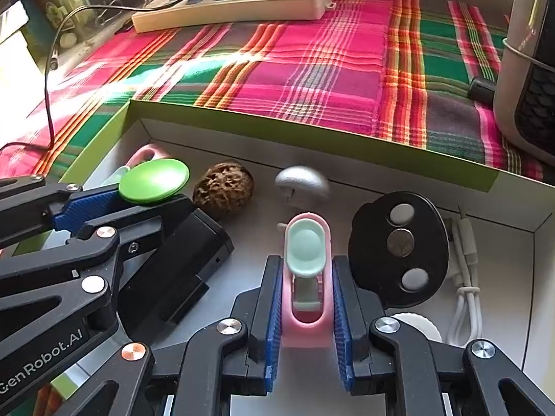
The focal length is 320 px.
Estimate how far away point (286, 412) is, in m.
0.098
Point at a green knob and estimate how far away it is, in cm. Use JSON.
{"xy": [151, 181], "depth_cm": 12.5}
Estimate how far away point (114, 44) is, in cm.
34.1
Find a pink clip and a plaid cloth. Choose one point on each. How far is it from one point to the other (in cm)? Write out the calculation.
Pink clip: at (306, 322), depth ≈ 10.1 cm
Plaid cloth: at (386, 66), depth ≈ 22.2 cm
Offset across the image ≈ 15.2 cm
Depth offset = 22.2 − 10.1 = 12.1 cm
Straight-line distance = √(offset across the image² + depth offset²) = √(15.2² + 12.1²) = 19.4 cm
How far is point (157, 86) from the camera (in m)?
0.242
